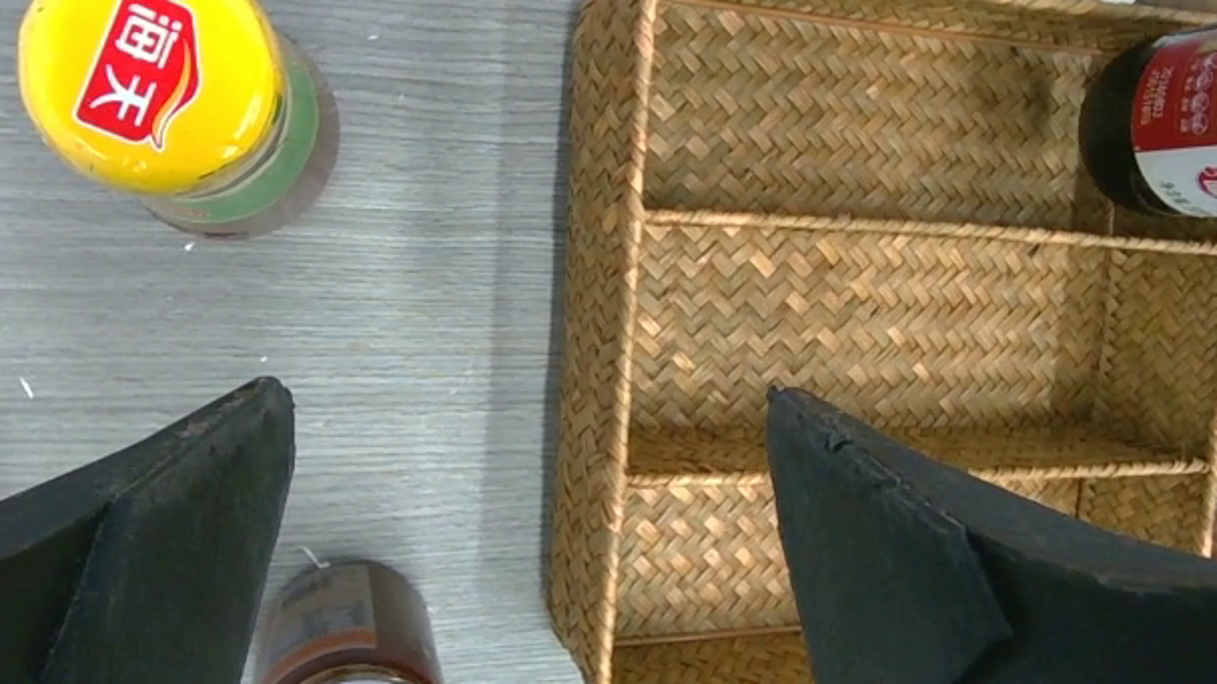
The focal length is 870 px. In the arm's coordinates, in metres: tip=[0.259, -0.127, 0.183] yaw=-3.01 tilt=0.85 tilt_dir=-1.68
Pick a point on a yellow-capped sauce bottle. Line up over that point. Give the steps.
Yellow-capped sauce bottle: pixel (177, 103)
Going straight down, the gripper lands at: (409, 318)
Error right in the image ≈ -0.053 m
Error up in the image ≈ 0.044 m
Image right, in the arm's axes = (cos(yaw), sin(yaw)) = (cos(-3.01), sin(-3.01)) = (-0.991, -0.131)
Image up, in the arm's axes = (-sin(yaw), cos(yaw)) = (0.131, -0.991)
Move = error right · image right + error up · image up = -0.053 · (-0.991, -0.131) + 0.044 · (0.131, -0.991) = (0.058, -0.037) m
Goal = tip + move = (0.259, -0.127) + (0.058, -0.037) = (0.317, -0.164) m
Distance to move = √(0.058² + (-0.037)²) = 0.069 m
Lined up before moving (within 0.02 m)? 0.069 ≥ 0.02, so no
